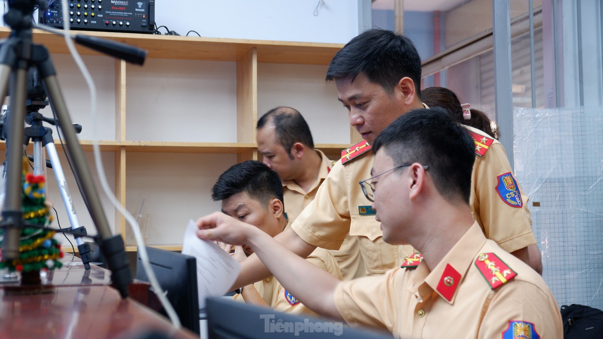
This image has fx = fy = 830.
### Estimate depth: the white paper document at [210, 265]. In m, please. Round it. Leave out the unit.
1.67

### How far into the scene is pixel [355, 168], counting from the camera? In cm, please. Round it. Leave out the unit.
227

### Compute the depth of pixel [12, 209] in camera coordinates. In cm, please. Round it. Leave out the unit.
119

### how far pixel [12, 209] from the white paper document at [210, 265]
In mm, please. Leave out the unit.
554

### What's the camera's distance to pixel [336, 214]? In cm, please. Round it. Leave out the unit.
229

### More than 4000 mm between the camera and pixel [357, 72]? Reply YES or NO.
NO

